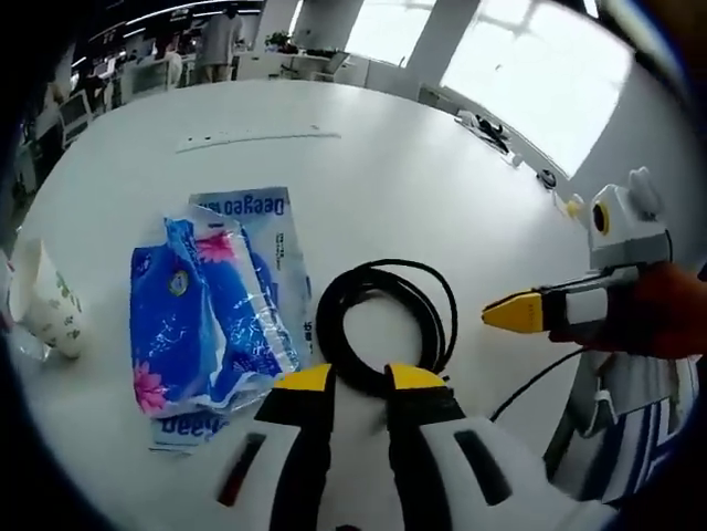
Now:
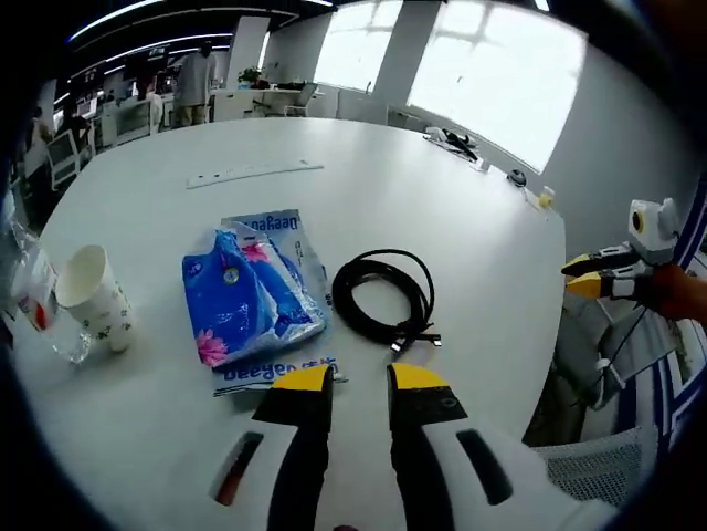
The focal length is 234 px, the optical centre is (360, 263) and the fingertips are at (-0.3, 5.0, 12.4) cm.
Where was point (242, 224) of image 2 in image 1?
[206, 207]
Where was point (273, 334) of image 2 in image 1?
[219, 381]
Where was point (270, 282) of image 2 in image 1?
[228, 297]
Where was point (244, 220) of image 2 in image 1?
[216, 200]
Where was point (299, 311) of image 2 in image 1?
[262, 347]
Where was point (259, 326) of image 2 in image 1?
[202, 367]
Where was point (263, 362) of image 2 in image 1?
[207, 416]
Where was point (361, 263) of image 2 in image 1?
[366, 273]
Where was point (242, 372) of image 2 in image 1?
[183, 424]
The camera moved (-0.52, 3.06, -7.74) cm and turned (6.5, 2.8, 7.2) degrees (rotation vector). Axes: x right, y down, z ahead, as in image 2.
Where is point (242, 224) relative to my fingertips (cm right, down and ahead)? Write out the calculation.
Match in image 1: (206, 207)
Lens distortion: too large to triangulate
Depth by eye ≈ 24.9 cm
Right of the camera ≈ -14.0 cm
Down from the camera ≈ -4.7 cm
From the fingertips = (right, down, depth) - fingertips = (-14.0, -4.7, 24.9) - (-0.3, 5.0, 12.4) = (-13.7, -9.7, 12.5) cm
Between the fingers? no
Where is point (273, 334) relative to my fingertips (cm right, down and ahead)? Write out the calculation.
Match in image 1: (219, 381)
Lens distortion: too large to triangulate
Depth by eye ≈ 14.5 cm
Right of the camera ≈ -5.9 cm
Down from the camera ≈ 4.8 cm
From the fingertips = (right, down, depth) - fingertips = (-5.9, 4.8, 14.5) - (-0.3, 5.0, 12.4) = (-5.6, -0.2, 2.1) cm
Between the fingers? no
